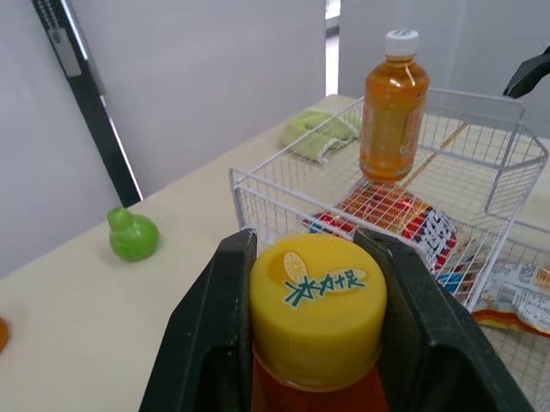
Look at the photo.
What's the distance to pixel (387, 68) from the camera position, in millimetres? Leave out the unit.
269
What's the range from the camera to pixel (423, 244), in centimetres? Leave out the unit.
31.2
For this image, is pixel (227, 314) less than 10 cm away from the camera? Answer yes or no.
yes
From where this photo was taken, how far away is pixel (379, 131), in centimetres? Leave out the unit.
29.3
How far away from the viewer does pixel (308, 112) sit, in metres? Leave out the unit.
0.704
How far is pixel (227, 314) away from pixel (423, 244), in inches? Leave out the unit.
11.5
